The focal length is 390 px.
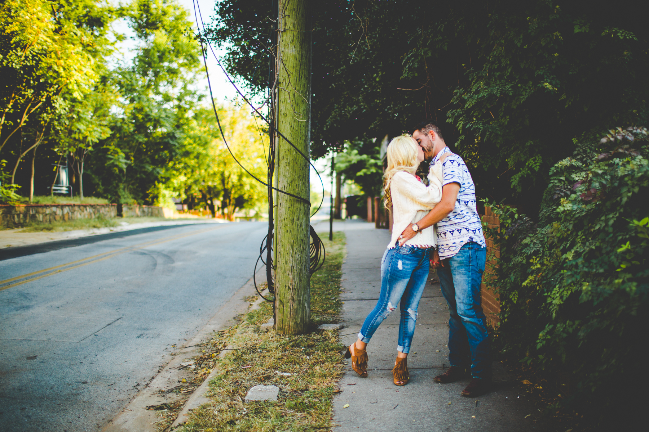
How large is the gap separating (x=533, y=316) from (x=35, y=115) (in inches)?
715

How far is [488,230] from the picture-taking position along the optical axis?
361cm

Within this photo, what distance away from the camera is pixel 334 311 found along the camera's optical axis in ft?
16.8

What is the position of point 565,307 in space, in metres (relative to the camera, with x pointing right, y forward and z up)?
(1.49, 2.44, -0.57)

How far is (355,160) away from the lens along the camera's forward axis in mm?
21719

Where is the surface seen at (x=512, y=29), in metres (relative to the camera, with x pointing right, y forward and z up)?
(1.68, 3.52, 1.67)

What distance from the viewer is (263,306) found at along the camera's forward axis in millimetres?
5594

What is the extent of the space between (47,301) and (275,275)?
3901 millimetres

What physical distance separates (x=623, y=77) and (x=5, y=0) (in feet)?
52.3

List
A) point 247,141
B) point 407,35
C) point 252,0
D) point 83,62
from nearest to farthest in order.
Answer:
point 407,35, point 252,0, point 83,62, point 247,141

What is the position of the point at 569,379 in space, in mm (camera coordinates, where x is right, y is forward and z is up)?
(1667, 2676, -1113)

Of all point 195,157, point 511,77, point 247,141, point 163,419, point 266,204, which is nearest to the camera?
point 163,419

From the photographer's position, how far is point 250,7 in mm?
7270

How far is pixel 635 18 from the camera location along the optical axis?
10.9 feet

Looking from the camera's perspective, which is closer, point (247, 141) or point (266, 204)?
point (247, 141)

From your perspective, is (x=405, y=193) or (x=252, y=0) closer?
(x=405, y=193)

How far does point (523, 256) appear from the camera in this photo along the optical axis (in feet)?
9.71

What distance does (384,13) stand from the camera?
5.95m

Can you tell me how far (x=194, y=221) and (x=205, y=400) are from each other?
2852 cm

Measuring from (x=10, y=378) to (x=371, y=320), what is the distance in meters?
3.23

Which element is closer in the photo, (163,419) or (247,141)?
(163,419)

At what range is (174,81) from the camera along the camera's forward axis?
84.0ft

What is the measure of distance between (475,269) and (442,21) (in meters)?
3.30
